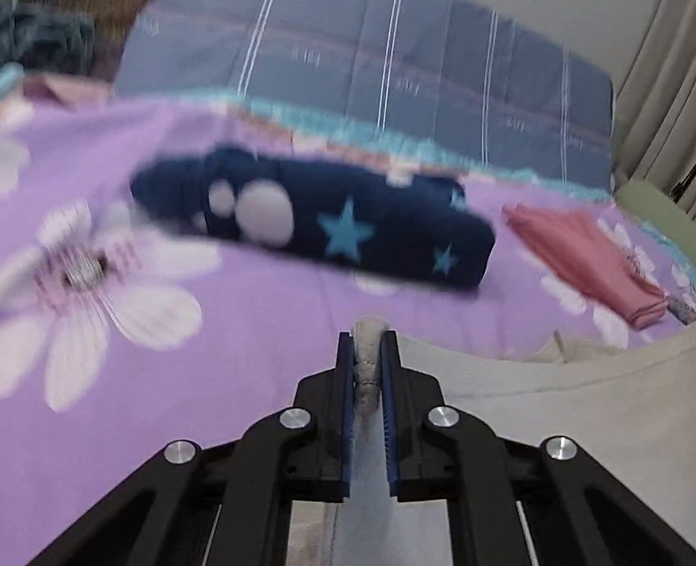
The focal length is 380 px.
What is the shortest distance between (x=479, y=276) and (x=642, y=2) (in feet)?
5.61

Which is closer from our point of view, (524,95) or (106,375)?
(106,375)

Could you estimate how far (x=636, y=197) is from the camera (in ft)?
3.44

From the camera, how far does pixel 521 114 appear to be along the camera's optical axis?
0.94m

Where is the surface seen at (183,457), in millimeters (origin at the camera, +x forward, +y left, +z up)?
(66, 33, -35)

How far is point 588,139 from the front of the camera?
3.313 feet

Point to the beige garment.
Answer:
(591, 422)

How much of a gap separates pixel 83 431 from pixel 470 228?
0.35m

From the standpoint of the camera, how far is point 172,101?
1.595ft

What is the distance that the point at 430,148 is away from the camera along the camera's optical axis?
816mm

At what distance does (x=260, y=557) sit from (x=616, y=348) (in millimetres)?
433

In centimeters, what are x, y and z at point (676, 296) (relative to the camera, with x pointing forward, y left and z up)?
(63.6, -74.9, -5.2)

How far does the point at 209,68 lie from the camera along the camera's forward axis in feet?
2.09

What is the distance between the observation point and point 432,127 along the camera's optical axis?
844 millimetres

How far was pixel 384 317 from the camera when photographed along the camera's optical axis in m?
0.31

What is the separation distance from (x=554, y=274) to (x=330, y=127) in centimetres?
50.2
